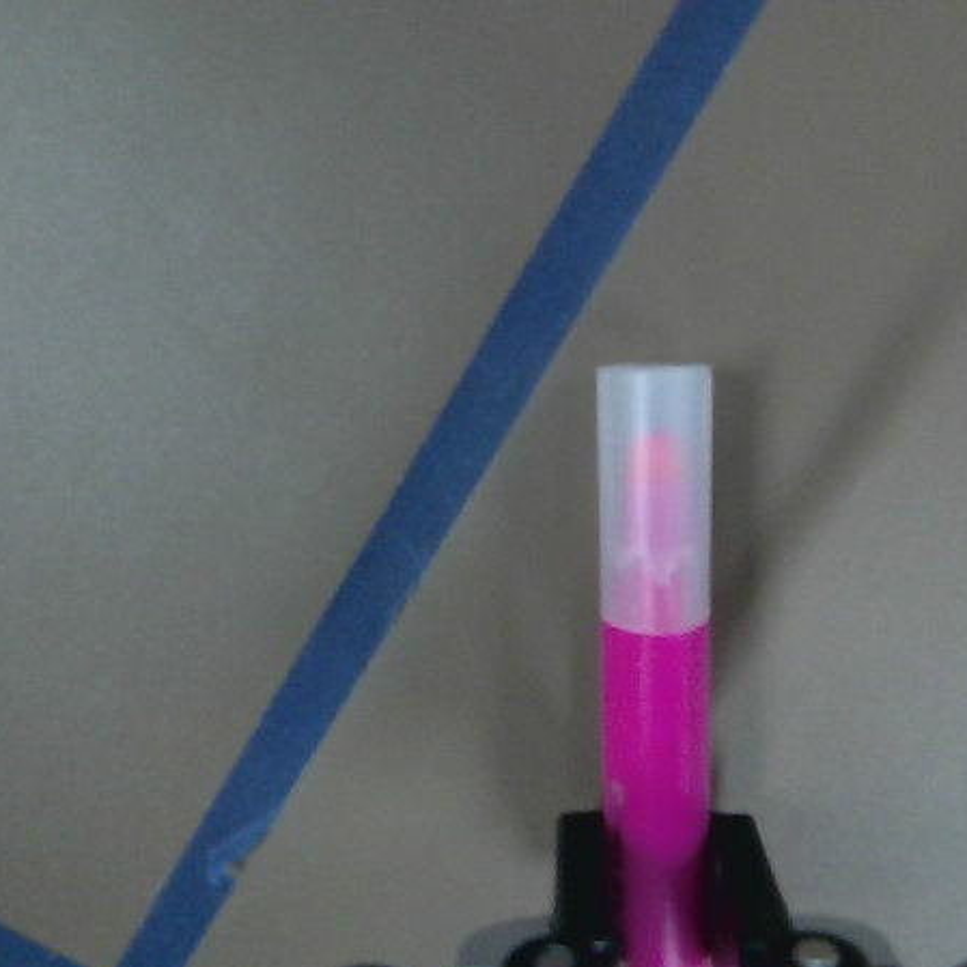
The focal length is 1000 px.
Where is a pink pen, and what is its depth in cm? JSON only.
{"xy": [651, 408], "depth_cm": 13.6}
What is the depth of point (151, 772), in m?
0.162
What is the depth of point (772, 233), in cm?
13.9
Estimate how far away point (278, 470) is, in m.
0.150
